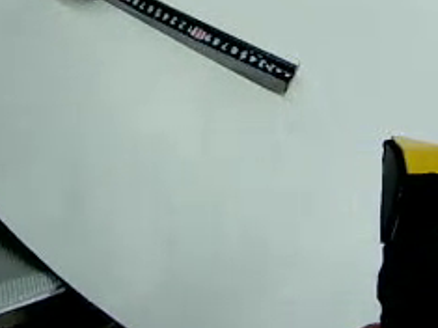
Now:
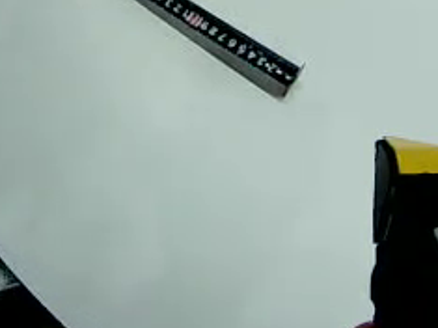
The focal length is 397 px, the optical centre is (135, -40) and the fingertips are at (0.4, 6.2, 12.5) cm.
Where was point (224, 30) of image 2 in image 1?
[226, 40]
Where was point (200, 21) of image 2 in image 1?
[203, 34]
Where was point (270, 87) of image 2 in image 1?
[273, 86]
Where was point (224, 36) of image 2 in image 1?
[226, 45]
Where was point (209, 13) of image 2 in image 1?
[211, 27]
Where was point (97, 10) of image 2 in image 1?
[107, 34]
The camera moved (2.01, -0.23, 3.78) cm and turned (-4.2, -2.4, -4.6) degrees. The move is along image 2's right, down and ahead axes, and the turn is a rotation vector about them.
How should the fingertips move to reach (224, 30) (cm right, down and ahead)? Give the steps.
Same point in image 1: (226, 40)
Lens distortion: small
With the camera's turn undone = (226, 40) rotated by (4.2, 2.4, 4.6) degrees = (237, 18)
Shift in x = 237 - 224 = 13 px
Pixels from centre = 237 - 135 = 102 px
Depth = (focal length * move right - pixels from centre * move ahead) / shift = (397 * 2.01 - 102 * 3.78) / 13 = (797.97 - 385.56) / 13 = 412.41 / 13 = 31.7 cm
Right of the camera ≈ 7.3 cm
Down from the camera ≈ 5.8 cm
Offset = (right, down, depth) - fingertips = (7.3, 5.8, 31.7) - (0.4, 6.2, 12.5) = (6.9, -0.4, 19.2) cm
Between the fingers? no
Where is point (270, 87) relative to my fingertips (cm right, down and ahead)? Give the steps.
Same point in image 1: (273, 86)
Lens distortion: too large to triangulate
Depth ≈ 29.0 cm
Right of the camera ≈ 10.7 cm
Down from the camera ≈ 10.1 cm
Offset = (right, down, depth) - fingertips = (10.7, 10.1, 29.0) - (0.4, 6.2, 12.5) = (10.3, 3.9, 16.5) cm
Between the fingers? no
